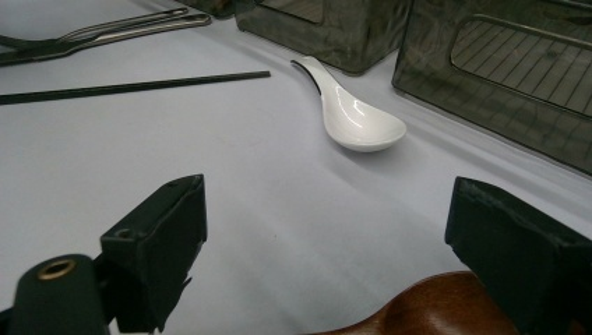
The estimated depth of point (215,277) from the camera is 13.3 cm.
Relative to point (228,80), point (116,55) is further back by 3.8 cm.
Between point (218,275) and point (481,205), the lens is nearest to point (481,205).
The distance from the camera to point (388,45) is 24.6 cm.
The distance separating point (116,55) and point (215,277) is roughly 24.7 cm.
Relative to the camera, point (37,250) sits at a depth of 14.6 cm.
